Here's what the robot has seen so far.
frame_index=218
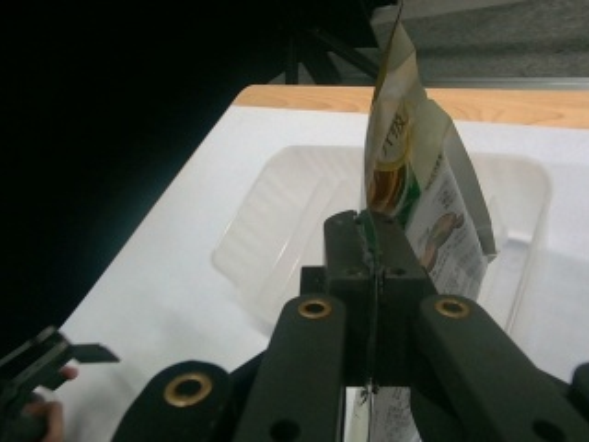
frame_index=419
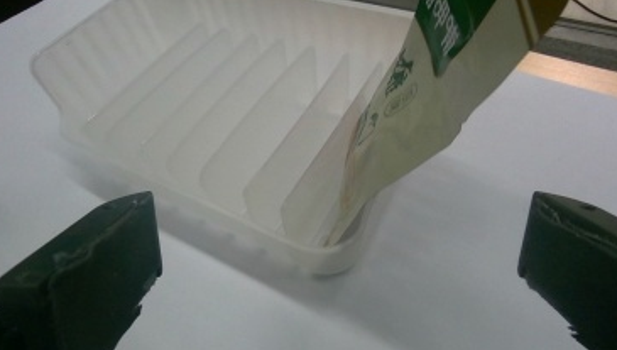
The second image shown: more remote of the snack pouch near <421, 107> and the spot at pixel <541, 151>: the spot at pixel <541, 151>
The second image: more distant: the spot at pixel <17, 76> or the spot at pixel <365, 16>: the spot at pixel <17, 76>
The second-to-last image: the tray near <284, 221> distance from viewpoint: 38.0 cm
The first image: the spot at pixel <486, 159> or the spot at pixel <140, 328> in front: the spot at pixel <486, 159>
